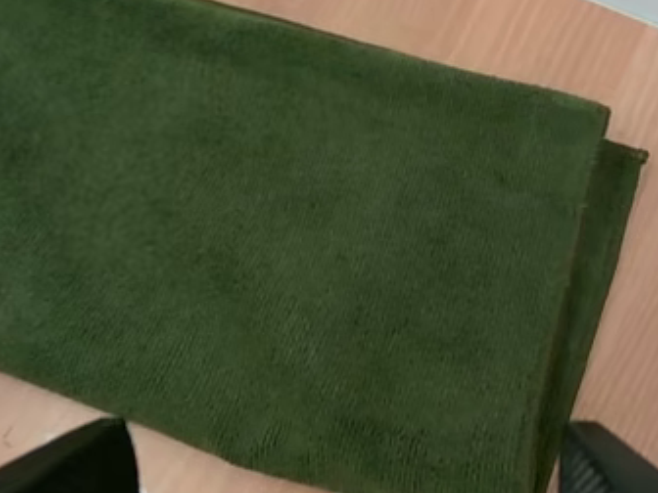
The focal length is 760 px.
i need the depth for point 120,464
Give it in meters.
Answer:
0.116 m
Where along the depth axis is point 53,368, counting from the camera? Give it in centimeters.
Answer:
32.5 cm
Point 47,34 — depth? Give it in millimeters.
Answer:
390 mm
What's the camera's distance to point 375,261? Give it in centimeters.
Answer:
31.9 cm
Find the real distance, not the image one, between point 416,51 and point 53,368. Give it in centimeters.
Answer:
21.4 cm
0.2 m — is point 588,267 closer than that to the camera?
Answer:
no
